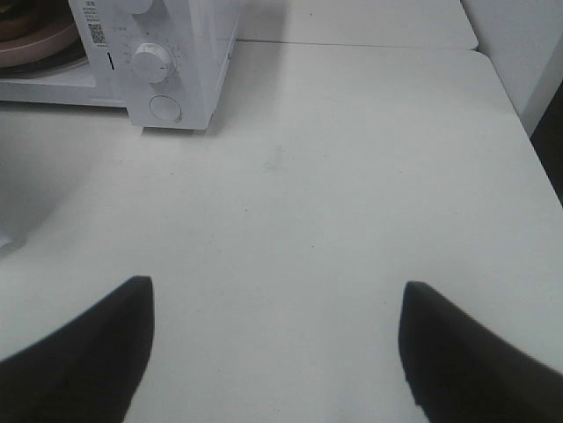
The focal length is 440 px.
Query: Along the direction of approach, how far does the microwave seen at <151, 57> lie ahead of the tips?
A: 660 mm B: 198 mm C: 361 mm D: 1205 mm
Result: C
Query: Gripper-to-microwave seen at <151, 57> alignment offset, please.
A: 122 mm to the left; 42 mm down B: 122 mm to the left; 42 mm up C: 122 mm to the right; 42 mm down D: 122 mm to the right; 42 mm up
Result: B
